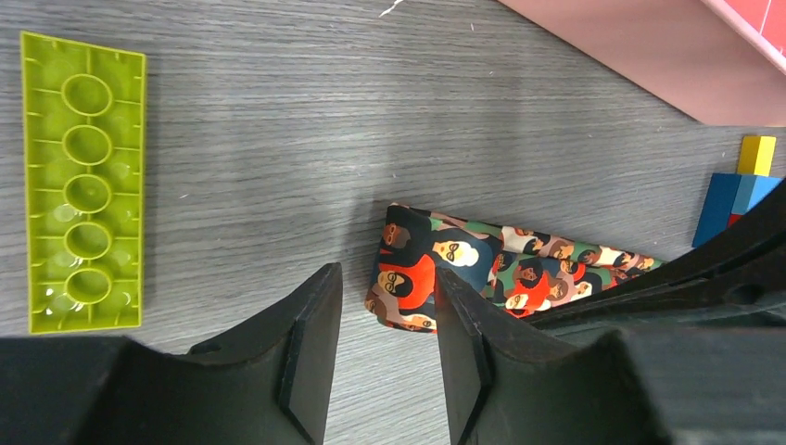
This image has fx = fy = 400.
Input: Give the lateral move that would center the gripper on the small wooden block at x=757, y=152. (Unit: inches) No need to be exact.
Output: Something like 12 inches to the right.
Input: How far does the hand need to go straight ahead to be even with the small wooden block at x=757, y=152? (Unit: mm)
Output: Still 174 millimeters.
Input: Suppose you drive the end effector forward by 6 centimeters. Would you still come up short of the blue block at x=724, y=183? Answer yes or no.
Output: yes
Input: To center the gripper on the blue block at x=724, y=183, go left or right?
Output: Confirmed: right.
